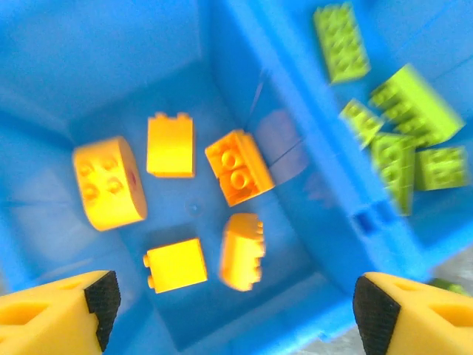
Swinging the camera right or left would put the green legos located at 403,111 farther from the centre of view. Which is it? -> left
If the frame were rotated by one half-turn, where would the orange legos located at 236,166 sit relative to the green legos located at 403,111, right or left? -> right
